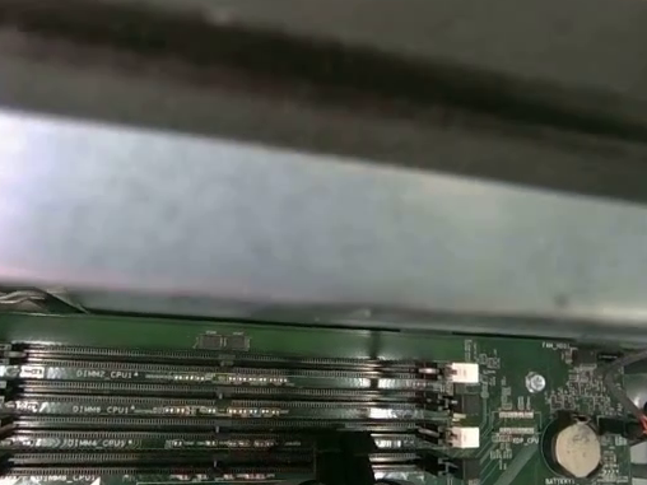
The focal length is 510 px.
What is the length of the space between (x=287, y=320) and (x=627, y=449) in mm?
148

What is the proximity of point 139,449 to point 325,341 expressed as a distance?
0.223 feet

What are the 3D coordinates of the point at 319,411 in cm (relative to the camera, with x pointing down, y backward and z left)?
(5.7, -16.7, 0.2)

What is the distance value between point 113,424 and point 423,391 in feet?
0.337

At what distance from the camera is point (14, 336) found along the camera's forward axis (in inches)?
5.78

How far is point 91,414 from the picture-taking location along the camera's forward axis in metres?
0.148

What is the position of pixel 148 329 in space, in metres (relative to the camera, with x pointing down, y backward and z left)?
(0.028, -0.158, 0.056)

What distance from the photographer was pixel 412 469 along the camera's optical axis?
0.170m

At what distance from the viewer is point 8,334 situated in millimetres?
147

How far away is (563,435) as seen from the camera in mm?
186

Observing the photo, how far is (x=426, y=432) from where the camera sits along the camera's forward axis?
172 millimetres

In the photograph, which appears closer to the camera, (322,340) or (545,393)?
(322,340)

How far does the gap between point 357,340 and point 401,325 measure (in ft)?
0.054

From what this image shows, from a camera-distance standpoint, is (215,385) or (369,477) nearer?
(369,477)

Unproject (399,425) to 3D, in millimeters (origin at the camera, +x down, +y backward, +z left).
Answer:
(63, -173, -26)

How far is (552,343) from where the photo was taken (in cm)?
19.9

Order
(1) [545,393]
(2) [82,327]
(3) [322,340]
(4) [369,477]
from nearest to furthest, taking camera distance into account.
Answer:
(4) [369,477], (2) [82,327], (3) [322,340], (1) [545,393]

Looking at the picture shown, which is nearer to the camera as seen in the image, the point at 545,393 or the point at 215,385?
the point at 215,385

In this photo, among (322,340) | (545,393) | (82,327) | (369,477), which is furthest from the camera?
(545,393)

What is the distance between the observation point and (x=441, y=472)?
166 millimetres

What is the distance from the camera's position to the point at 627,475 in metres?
0.197

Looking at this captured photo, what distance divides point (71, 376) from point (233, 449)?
55 mm

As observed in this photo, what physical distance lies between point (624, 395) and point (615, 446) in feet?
0.069
